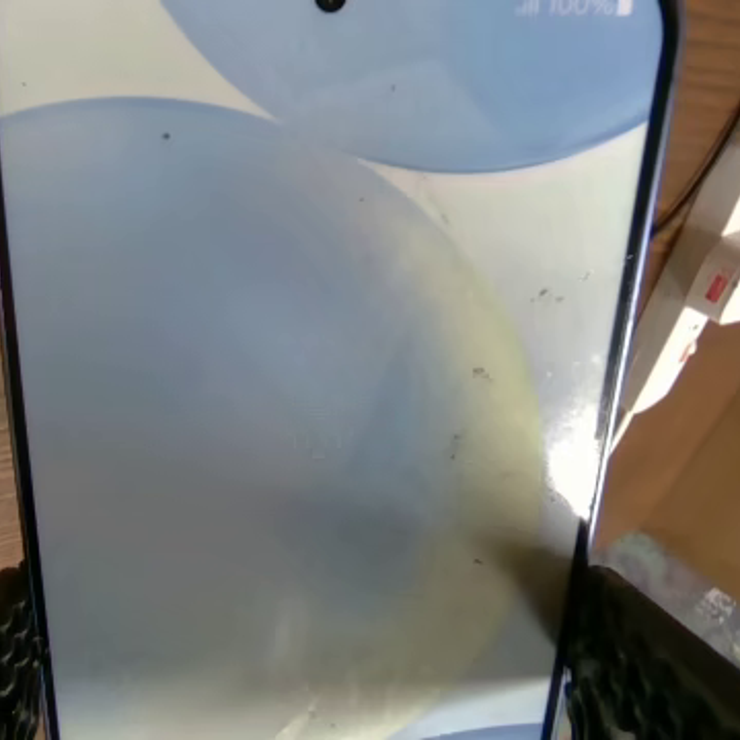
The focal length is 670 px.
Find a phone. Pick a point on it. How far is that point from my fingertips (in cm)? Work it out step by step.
Where the fingertips would meet: at (270, 607), depth ≈ 9.5 cm
Phone: at (323, 186), depth ≈ 7.4 cm
Ahead = object depth - fingertip depth = 7.4 - 9.5 = -2.1 cm
Right of the fingertips ≈ 0.6 cm
Down from the fingertips ≈ -5.4 cm
Distance = sqrt(ahead^2 + right^2 + down^2) = sqrt((-2.1)^2 + 0.6^2 + (-5.4)^2) = 5.8 cm
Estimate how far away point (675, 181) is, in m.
0.386
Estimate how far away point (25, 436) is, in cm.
8.1
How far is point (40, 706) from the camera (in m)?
0.092
